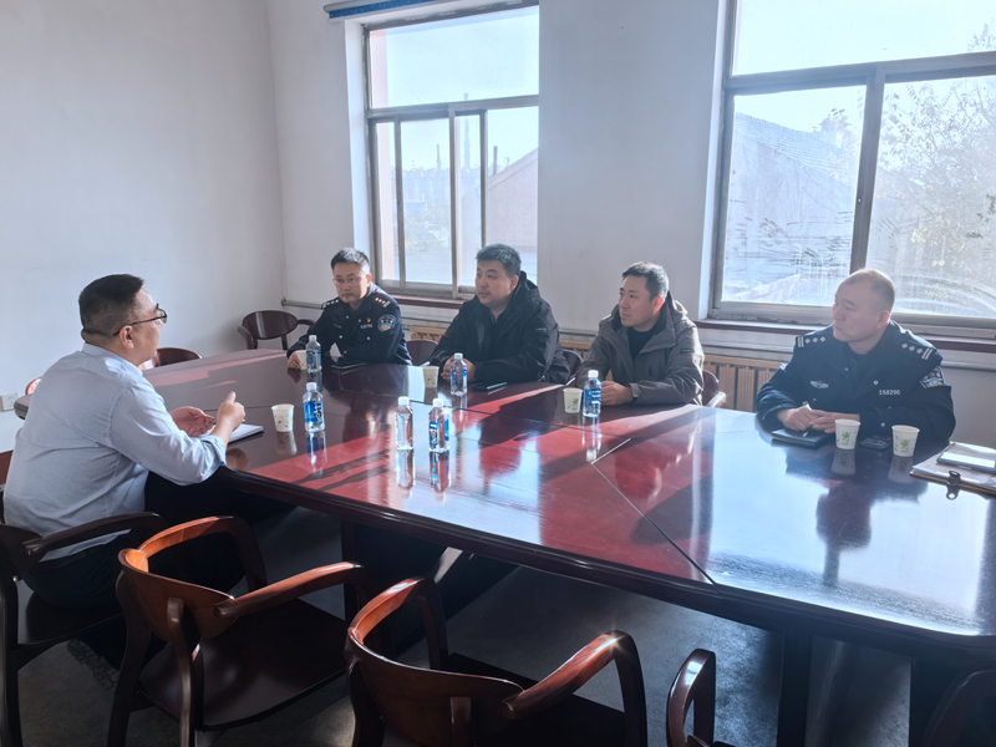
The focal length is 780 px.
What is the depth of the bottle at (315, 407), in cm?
259.7
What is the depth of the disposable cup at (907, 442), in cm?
234.4
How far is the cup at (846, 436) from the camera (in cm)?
245.3
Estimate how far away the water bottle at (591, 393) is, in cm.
282.2
